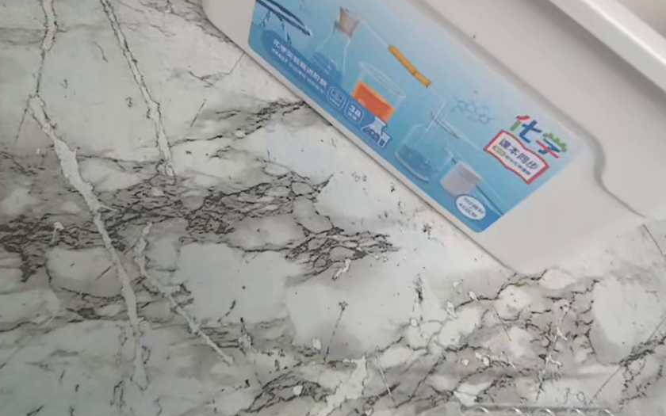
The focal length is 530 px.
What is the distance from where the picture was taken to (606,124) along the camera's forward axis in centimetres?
22.3

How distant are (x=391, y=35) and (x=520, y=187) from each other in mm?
101

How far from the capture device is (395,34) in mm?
257

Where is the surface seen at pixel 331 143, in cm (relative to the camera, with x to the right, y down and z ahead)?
(0.0, -3.9, 33.9)

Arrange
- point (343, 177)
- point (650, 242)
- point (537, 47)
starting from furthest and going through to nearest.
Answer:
point (650, 242) > point (343, 177) > point (537, 47)

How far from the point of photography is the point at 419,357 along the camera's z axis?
29.5cm

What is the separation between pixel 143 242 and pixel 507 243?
0.673 feet

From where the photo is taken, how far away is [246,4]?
306mm

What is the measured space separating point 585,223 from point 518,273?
0.239 feet

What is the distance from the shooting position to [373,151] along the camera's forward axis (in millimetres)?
328

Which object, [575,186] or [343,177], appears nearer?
[575,186]

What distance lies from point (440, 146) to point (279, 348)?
0.131 m

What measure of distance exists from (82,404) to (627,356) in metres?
0.315

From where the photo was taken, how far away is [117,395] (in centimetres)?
24.0

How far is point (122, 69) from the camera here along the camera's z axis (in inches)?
12.26

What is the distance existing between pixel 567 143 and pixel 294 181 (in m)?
0.151

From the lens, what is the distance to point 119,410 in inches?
9.36

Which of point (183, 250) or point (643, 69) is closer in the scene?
point (643, 69)

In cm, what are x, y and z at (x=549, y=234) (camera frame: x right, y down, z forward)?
(12.0, 1.3, 29.2)

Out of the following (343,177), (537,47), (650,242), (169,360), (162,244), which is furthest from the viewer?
(650,242)

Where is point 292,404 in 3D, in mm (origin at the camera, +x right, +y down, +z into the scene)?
(-19, 88, 263)

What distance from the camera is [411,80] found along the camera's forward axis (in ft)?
0.884

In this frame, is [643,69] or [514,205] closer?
[643,69]
